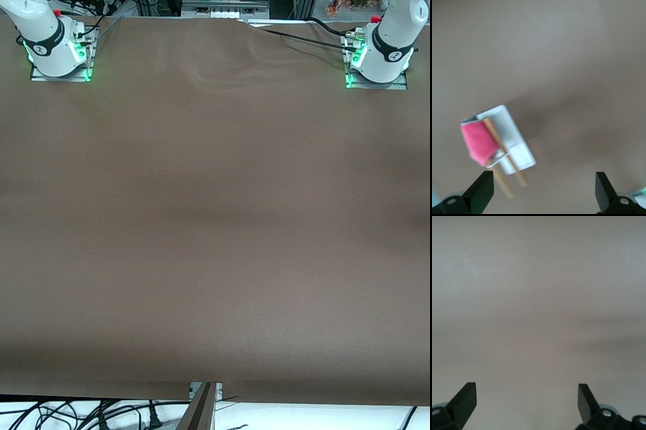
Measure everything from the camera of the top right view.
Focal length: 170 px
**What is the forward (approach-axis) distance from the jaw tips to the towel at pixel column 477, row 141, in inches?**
approx. 10.2 in

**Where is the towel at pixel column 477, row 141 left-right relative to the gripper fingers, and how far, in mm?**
185 mm to the left

